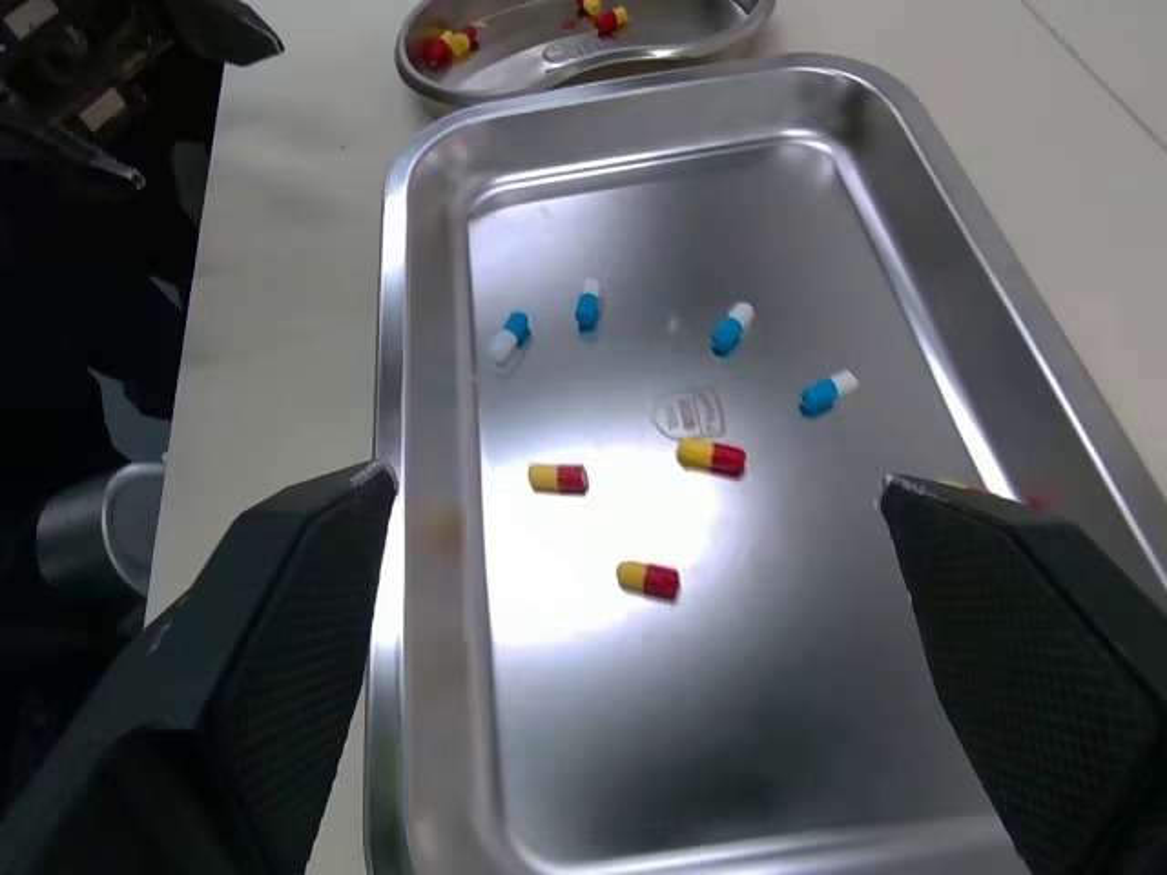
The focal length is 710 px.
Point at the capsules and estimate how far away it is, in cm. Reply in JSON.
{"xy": [713, 456], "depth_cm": 23.2}
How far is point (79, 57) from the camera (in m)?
0.224
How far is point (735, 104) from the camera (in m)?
0.289
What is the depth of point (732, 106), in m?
0.290
